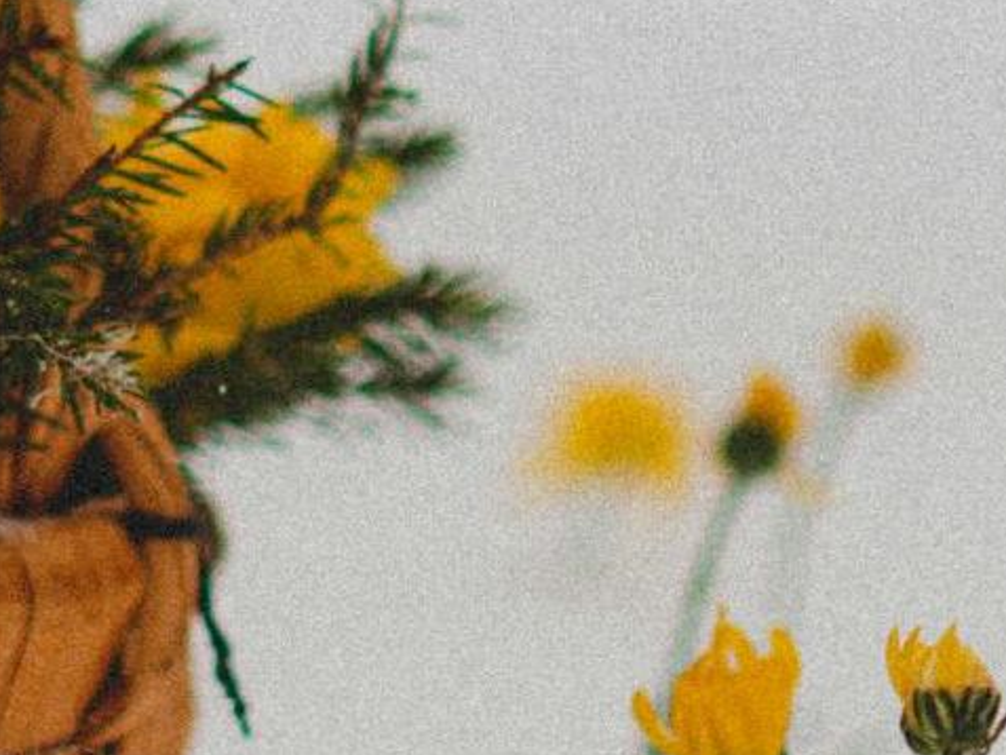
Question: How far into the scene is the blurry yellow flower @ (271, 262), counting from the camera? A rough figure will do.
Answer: 30 inches.

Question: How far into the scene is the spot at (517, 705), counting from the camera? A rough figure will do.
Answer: 43 inches.

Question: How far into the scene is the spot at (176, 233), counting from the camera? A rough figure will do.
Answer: 29 inches.

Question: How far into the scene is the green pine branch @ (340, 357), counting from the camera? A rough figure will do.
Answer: 30 inches.

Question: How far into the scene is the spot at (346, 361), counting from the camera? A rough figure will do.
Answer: 30 inches.

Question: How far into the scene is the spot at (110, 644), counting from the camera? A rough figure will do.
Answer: 27 inches.

